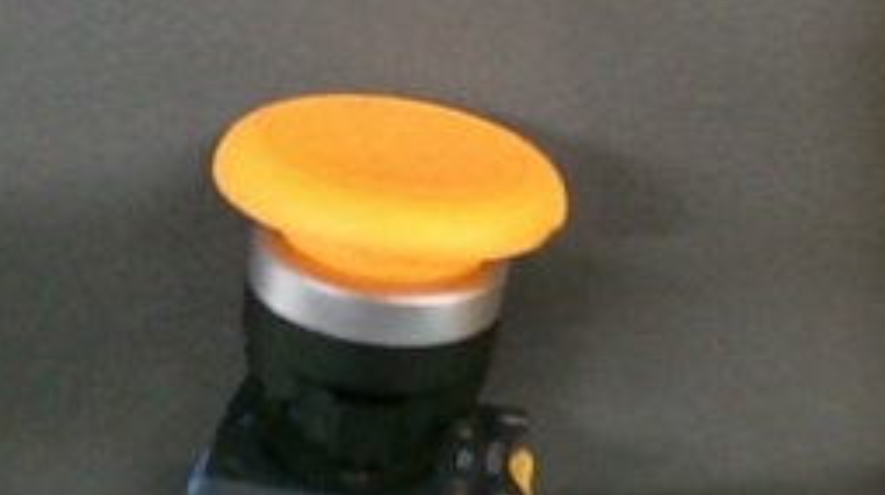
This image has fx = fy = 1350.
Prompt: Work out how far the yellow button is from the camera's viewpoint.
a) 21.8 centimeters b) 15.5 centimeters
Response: b

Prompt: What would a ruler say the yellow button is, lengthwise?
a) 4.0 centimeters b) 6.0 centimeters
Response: a

